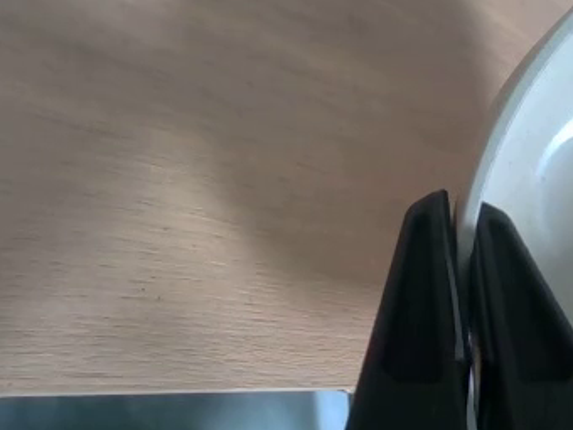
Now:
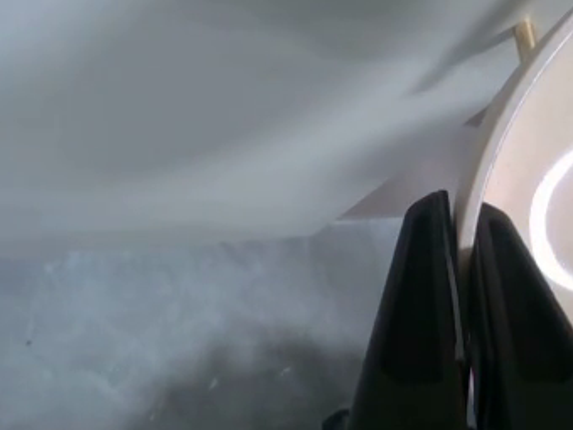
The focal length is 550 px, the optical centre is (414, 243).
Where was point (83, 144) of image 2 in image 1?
out of view
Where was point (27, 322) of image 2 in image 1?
out of view
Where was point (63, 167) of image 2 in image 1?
out of view
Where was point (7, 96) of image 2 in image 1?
out of view
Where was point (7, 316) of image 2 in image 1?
out of view
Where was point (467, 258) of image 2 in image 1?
on the gripper
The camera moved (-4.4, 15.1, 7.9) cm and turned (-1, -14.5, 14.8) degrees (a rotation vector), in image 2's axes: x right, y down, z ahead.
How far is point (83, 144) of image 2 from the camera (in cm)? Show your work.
In image 1: out of view, so can't triangulate
Estimated depth ≈ 27.9 cm
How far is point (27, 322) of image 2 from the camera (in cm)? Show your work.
In image 1: out of view, so can't triangulate
Estimated depth ≈ 63.9 cm
